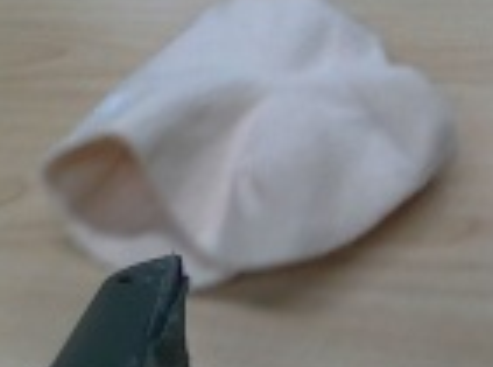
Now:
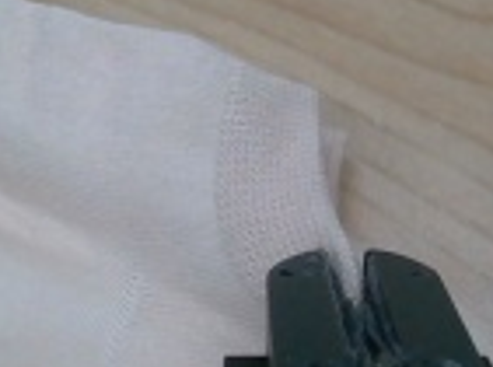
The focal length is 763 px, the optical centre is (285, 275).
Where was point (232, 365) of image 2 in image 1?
on the gripper
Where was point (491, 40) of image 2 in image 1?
out of view
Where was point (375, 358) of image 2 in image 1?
on the gripper
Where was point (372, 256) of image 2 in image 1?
on the gripper
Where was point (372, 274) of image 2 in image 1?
on the gripper
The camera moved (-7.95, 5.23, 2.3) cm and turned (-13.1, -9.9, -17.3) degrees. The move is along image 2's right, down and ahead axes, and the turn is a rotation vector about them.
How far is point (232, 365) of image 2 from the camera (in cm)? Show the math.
Match in image 1: it moves with the camera, so can't triangulate
Depth ≈ 8.5 cm
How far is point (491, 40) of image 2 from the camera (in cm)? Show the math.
Match in image 1: out of view, so can't triangulate
Depth ≈ 15.5 cm
